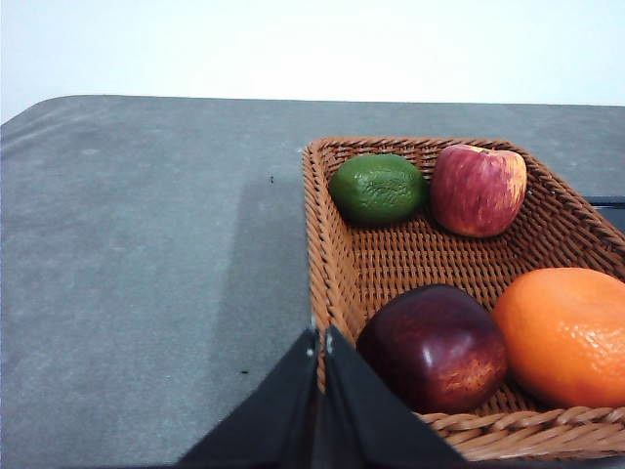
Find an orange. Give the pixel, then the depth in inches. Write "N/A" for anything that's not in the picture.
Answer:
<566, 335>, 8.0 inches
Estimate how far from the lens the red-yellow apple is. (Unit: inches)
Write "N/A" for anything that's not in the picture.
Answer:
12.9 inches
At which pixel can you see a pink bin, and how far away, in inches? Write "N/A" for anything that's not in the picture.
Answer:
N/A
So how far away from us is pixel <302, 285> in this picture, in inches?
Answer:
12.9 inches
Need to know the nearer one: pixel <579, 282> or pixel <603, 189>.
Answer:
pixel <579, 282>
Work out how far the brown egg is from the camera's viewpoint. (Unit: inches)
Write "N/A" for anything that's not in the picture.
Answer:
N/A
